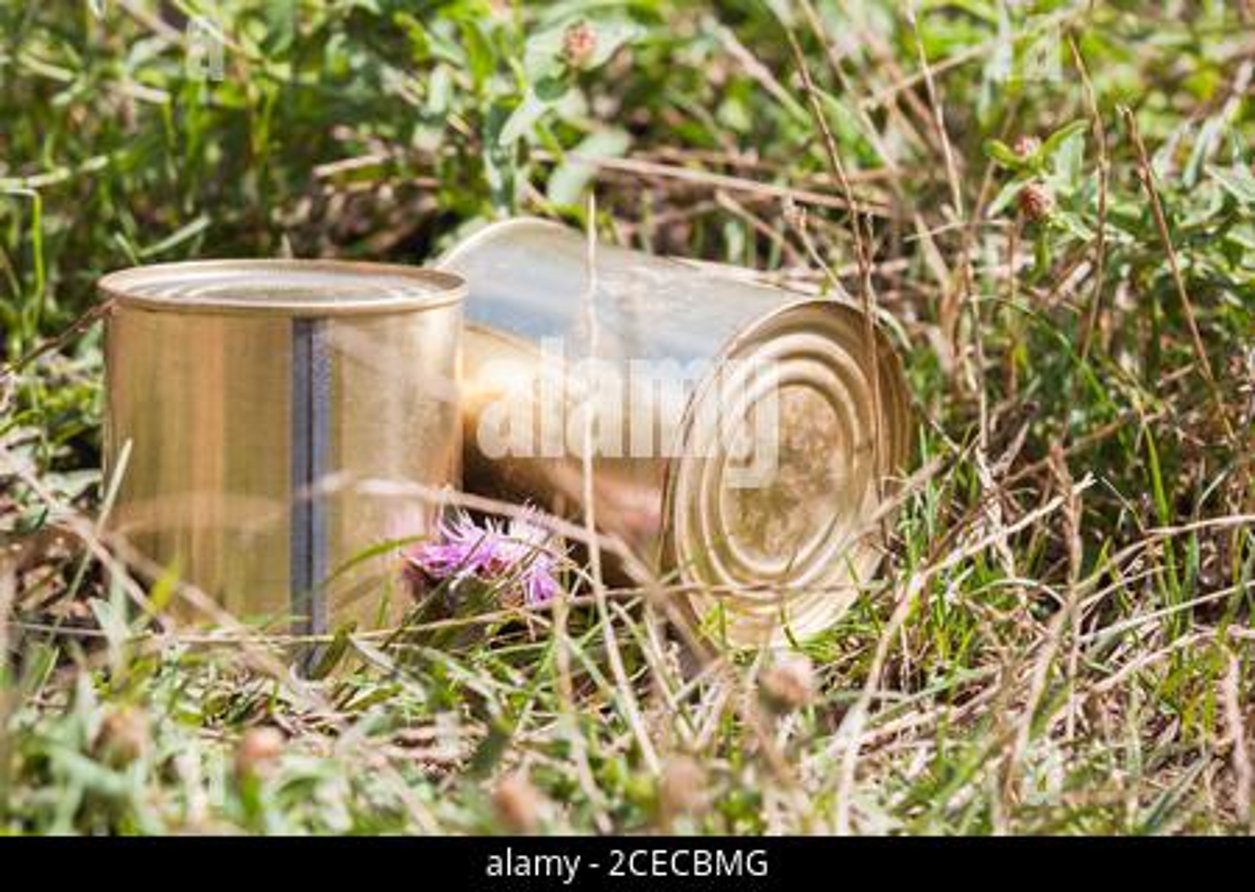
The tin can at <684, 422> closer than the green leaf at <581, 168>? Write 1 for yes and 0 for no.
1
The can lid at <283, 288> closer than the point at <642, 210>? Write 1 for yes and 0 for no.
1
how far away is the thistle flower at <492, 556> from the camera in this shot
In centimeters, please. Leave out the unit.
60.8
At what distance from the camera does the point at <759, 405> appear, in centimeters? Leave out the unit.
62.6
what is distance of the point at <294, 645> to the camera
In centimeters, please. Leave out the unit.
60.0
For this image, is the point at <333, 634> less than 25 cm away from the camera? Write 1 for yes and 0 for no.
0
